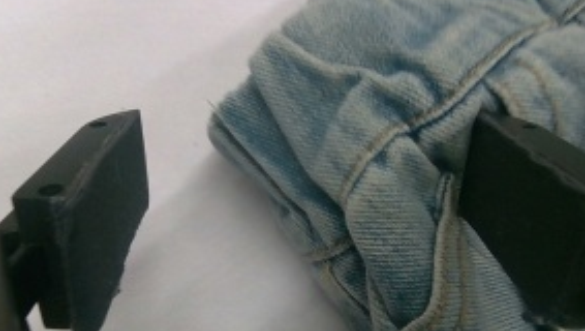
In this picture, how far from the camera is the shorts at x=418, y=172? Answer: Depth: 9.0 cm.
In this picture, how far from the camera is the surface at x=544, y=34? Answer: Depth: 10.9 cm.
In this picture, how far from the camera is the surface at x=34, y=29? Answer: Depth: 14.0 cm.
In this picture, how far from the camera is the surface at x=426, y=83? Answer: Depth: 9.7 cm.
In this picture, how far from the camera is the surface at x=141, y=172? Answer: Depth: 10.6 cm.
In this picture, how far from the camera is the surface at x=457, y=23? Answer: Depth: 10.7 cm.
